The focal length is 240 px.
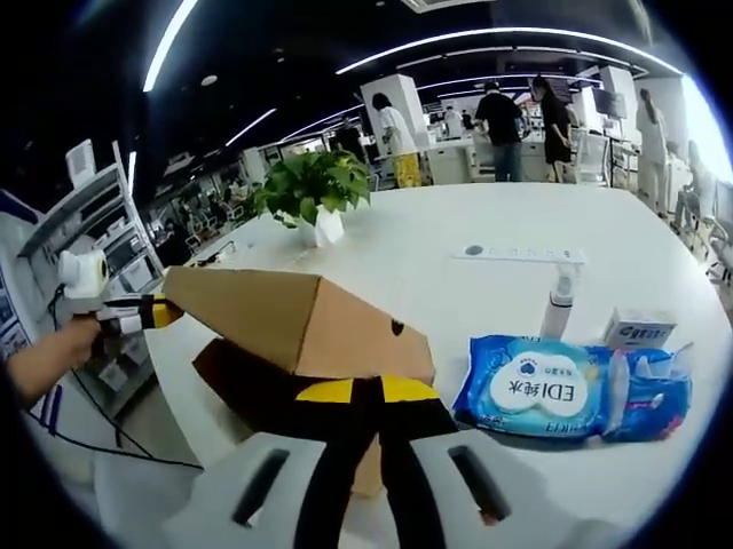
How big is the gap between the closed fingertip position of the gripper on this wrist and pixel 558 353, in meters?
0.209

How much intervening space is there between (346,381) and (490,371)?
189 mm

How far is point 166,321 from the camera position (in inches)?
8.54

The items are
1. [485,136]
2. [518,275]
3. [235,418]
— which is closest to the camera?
[235,418]

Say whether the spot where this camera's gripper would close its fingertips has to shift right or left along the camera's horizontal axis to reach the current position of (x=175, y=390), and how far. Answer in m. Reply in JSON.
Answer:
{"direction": "left", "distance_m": 0.404}

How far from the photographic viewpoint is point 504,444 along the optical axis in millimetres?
164

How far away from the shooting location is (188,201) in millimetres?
4665

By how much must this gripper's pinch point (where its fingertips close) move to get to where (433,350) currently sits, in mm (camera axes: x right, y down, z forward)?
(79, 53, 177)

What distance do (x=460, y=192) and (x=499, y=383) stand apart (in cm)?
80.0

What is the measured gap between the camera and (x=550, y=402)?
0.154 meters

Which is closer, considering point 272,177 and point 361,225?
point 272,177

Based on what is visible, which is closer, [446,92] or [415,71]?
[415,71]

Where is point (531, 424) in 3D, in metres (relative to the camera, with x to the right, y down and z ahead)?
(0.152, 0.143, 0.148)

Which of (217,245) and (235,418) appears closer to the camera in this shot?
(235,418)

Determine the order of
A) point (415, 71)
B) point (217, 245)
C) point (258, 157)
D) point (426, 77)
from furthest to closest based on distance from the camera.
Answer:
point (258, 157) → point (426, 77) → point (415, 71) → point (217, 245)

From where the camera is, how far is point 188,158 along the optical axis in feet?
14.277

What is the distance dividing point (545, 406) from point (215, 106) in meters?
5.061

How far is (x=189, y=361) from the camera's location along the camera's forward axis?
40.5 cm

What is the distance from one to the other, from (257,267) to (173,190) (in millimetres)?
5998

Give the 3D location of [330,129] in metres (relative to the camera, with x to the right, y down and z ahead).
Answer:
(-0.918, -3.557, 5.320)

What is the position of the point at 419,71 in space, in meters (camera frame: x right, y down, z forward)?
(1.240, -4.657, 4.115)

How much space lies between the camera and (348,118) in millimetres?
5096

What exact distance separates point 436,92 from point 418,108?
0.927 m

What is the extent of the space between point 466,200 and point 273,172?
2.048 feet

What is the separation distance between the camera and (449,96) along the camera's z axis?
4722 millimetres

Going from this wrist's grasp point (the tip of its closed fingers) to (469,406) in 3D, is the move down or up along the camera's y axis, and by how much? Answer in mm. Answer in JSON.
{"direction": "down", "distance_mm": 76}

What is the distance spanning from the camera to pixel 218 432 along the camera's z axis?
9.70 inches
